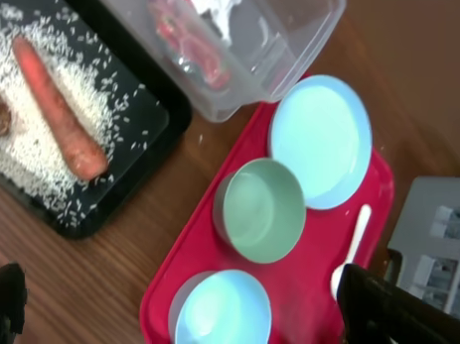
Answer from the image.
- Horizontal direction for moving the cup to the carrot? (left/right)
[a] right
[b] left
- b
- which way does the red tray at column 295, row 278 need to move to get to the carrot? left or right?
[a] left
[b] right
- a
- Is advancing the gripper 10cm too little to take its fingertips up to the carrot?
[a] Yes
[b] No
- a
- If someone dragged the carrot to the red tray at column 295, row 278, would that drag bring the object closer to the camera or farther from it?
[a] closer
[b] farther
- b
